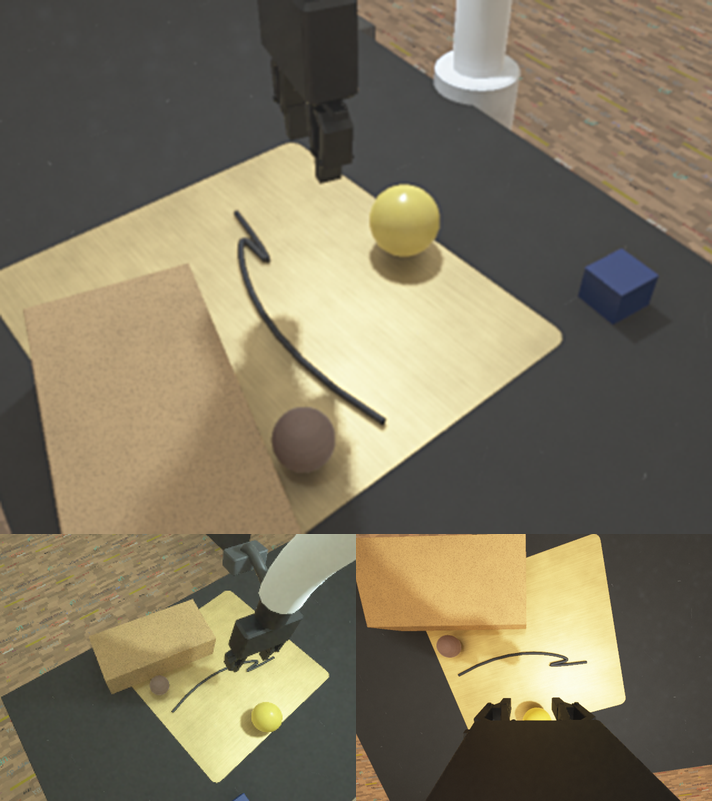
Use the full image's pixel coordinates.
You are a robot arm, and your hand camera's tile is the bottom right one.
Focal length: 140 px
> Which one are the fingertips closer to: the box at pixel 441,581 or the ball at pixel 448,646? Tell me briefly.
The ball is nearer.
